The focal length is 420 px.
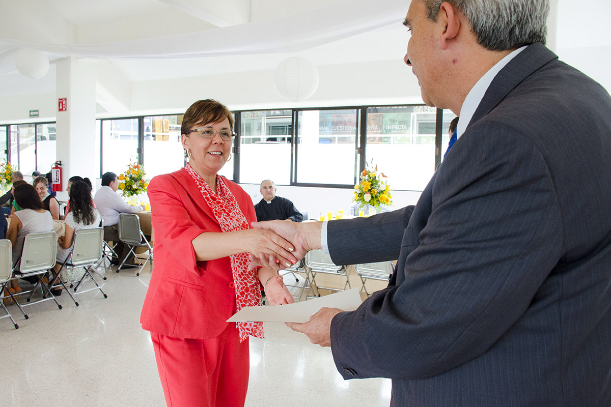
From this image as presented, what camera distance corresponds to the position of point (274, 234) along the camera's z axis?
1.53m

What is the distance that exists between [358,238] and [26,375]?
3.21 metres

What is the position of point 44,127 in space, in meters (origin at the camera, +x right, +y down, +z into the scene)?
(-7.60, -2.20, 12.27)

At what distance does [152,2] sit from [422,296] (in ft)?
24.0

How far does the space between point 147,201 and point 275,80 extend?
543 centimetres

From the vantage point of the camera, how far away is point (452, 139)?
122 cm

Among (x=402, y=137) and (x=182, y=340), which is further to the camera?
(x=402, y=137)

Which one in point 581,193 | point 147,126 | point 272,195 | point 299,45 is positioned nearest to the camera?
point 581,193

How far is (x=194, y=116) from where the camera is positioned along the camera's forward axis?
1.81 m

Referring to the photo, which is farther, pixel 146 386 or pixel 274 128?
pixel 274 128

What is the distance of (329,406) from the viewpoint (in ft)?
9.37

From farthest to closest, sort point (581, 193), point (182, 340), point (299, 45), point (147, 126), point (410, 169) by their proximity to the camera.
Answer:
point (147, 126) > point (410, 169) > point (299, 45) > point (182, 340) > point (581, 193)

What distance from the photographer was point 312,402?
2.91 meters

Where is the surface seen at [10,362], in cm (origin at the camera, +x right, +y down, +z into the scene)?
(-235, 127, 336)

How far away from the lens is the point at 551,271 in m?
0.68

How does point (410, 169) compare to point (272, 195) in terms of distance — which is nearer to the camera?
point (272, 195)

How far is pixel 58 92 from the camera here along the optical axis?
8180 mm

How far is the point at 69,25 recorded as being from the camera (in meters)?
7.55

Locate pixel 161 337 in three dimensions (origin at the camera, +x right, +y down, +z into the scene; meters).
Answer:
(-0.54, 0.50, 1.58)

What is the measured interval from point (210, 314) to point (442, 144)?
275 inches

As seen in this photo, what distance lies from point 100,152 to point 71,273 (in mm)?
7395

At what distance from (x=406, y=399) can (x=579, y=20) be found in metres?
5.91

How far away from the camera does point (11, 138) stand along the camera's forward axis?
1297cm
